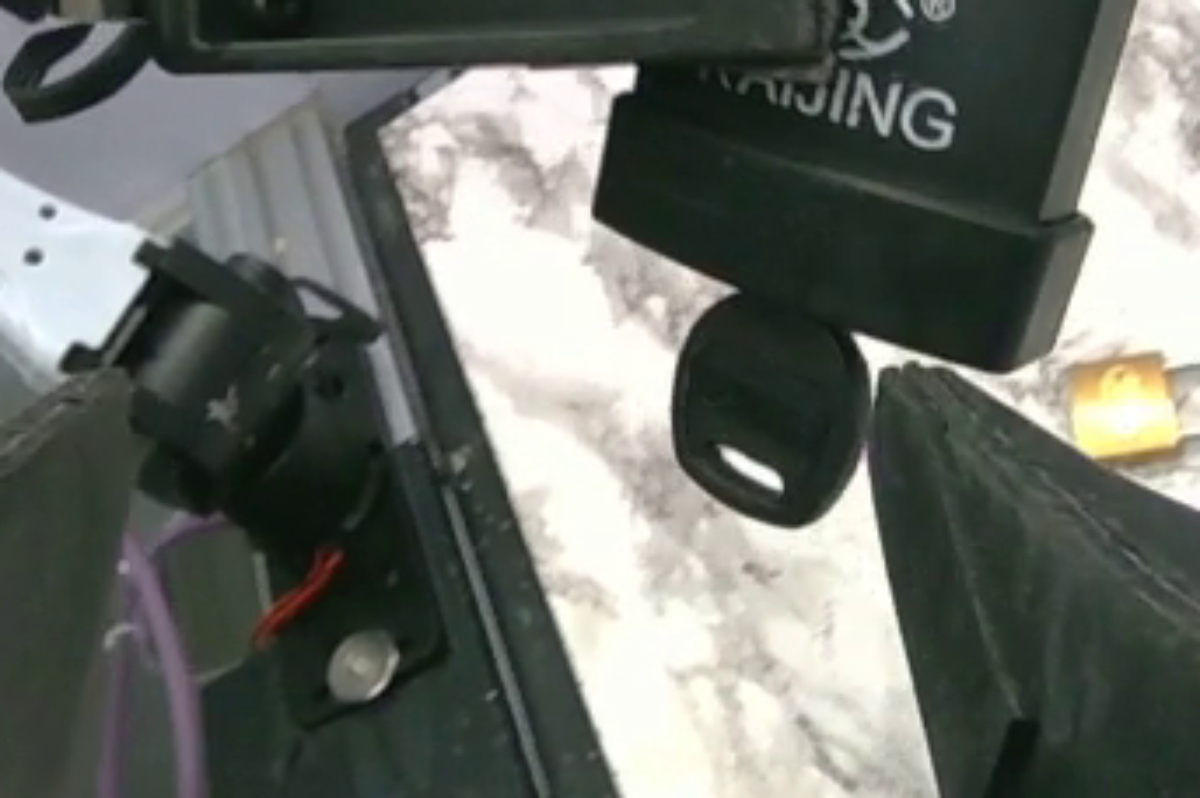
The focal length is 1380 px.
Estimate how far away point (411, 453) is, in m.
0.603
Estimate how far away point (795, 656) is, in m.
0.459
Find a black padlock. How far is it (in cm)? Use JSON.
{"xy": [886, 194], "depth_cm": 14.7}
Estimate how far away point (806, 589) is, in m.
0.473
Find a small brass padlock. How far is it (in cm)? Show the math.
Position in the image: (1128, 400)
Opposite edges: (1165, 365), (1165, 460)
Span in pixels = 460 - 365 = 95 px
Physical span ≈ 3.1 cm
Distance = focal length * physical span / span in pixels = 1380 * 3.1 / 95 = 45.0 cm
